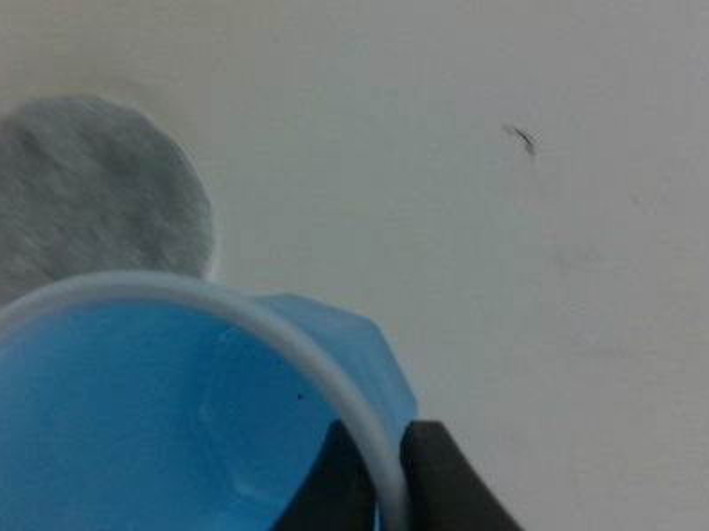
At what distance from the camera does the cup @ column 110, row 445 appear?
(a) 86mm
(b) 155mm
b

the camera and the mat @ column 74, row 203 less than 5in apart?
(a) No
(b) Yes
a

